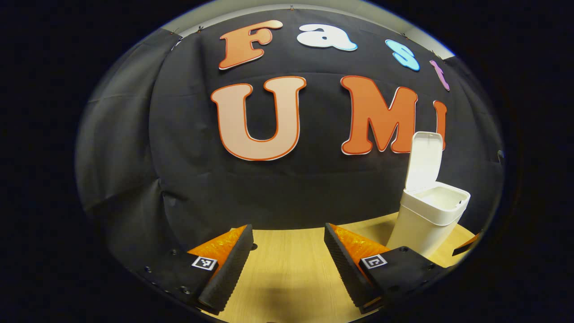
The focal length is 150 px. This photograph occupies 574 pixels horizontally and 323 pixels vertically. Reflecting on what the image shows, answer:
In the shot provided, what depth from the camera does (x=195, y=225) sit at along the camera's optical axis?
450mm

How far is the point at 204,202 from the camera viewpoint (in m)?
0.486

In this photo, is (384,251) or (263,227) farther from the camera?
(263,227)

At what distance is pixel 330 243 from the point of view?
11.9 cm

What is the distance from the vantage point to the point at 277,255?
0.427 meters

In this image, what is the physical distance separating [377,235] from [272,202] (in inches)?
18.74

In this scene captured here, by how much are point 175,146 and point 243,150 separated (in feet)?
0.862

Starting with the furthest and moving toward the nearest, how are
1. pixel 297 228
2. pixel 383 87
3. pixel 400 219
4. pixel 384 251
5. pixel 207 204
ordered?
pixel 297 228 > pixel 207 204 > pixel 383 87 > pixel 400 219 > pixel 384 251

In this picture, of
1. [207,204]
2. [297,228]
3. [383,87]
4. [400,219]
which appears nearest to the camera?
[400,219]

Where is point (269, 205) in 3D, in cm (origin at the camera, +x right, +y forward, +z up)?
(-7.1, 53.8, -17.6)

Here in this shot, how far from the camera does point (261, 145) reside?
17.96 inches

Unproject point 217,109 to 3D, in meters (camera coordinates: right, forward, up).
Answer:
(-0.244, 0.421, 0.224)

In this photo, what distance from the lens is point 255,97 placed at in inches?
16.00

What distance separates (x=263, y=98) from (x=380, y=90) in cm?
40.8

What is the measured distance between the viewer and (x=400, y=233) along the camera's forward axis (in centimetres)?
28.4

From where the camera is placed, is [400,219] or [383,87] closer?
[400,219]

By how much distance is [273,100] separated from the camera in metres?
0.407

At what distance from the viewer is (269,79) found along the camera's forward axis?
382 millimetres

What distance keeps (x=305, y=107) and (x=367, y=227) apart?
61.4 cm

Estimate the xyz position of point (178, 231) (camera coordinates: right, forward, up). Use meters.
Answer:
(-0.434, 0.385, -0.295)

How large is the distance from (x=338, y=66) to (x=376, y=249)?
21.32 inches

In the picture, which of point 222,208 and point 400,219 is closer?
point 400,219

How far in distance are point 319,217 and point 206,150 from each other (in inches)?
21.33
